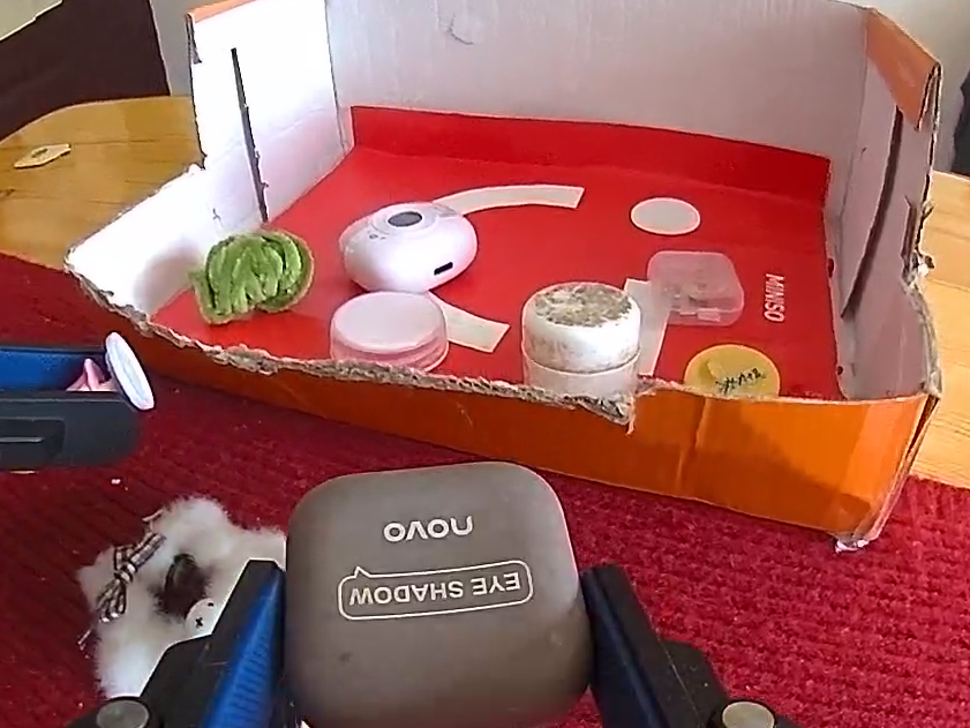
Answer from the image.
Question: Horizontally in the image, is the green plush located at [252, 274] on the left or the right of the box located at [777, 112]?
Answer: Left

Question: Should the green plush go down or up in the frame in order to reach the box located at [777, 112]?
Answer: Up

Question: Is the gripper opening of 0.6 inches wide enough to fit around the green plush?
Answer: No

